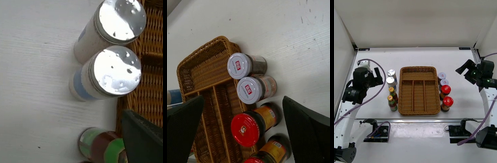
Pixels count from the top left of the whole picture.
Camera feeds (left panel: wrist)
In camera coordinates, the silver caps at pixel column 115, row 71 has a depth of 25.7 cm.
A grasp on the silver caps at pixel column 115, row 71 requires a jaw opening of about 5.9 cm.
